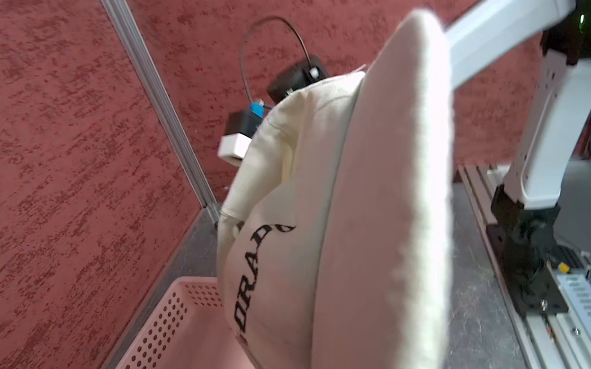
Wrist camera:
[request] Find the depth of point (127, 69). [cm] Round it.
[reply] 79 cm
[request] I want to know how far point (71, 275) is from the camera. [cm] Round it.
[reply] 60 cm
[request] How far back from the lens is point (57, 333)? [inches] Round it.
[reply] 22 in
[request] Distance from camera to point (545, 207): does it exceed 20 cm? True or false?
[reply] True
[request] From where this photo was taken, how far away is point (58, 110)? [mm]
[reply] 617 mm
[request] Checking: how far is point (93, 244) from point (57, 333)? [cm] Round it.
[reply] 16 cm
